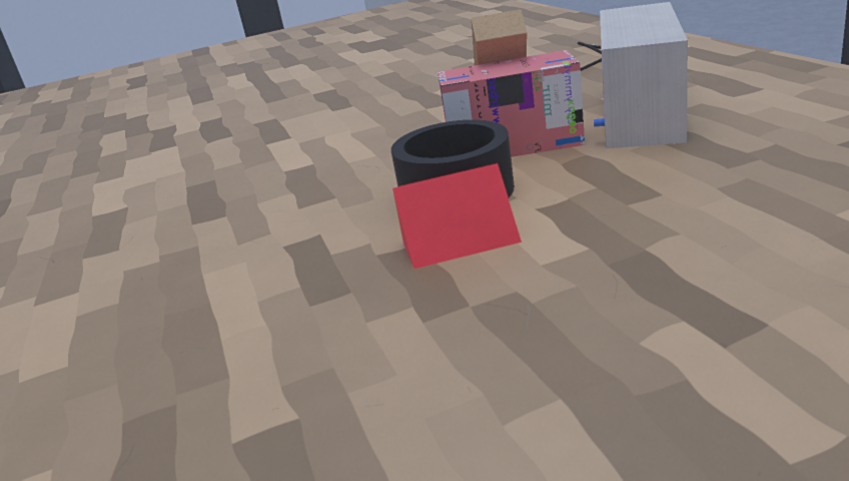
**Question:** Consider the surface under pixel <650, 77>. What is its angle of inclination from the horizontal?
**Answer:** around 90°

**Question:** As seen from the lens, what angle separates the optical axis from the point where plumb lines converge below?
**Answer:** around 63°

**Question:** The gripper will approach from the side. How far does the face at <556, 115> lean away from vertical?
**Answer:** around 0°

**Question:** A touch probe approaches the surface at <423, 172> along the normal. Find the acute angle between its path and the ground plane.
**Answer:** around 0°

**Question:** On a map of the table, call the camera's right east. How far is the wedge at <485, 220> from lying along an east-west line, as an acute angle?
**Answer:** around 12°

